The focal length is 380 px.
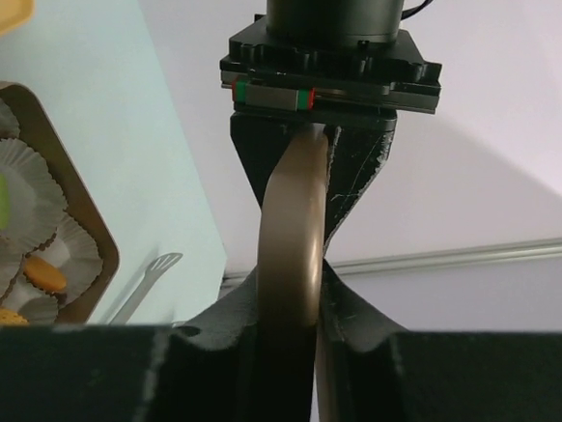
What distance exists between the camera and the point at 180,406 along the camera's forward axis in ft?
0.124

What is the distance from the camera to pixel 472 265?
0.859m

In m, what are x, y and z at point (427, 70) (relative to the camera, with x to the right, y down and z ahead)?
(0.052, -0.050, 0.131)

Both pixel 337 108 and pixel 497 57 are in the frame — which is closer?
pixel 337 108

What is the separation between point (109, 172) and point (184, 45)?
0.293m

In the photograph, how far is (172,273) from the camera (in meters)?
0.609

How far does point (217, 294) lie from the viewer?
81.0 centimetres

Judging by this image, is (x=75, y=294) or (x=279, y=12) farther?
(x=75, y=294)

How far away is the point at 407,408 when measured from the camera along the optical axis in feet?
0.095

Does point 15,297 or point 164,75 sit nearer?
point 15,297

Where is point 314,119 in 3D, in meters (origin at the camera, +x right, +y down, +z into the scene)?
(0.012, -0.033, 0.138)

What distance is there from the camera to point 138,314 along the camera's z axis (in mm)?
497

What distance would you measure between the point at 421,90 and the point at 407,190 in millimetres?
684

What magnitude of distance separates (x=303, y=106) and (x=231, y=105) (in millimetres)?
596

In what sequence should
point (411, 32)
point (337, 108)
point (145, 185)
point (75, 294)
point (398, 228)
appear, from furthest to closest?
1. point (398, 228)
2. point (411, 32)
3. point (145, 185)
4. point (75, 294)
5. point (337, 108)

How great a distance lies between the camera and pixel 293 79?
0.132 m

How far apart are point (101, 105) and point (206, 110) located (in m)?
0.252

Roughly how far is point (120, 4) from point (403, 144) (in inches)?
20.65

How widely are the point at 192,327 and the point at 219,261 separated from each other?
799mm

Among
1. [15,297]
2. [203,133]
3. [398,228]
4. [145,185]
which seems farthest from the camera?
[398,228]

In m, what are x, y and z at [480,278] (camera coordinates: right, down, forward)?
(0.449, 0.152, 0.827)

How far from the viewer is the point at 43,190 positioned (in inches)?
13.17

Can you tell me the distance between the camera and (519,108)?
0.666 m
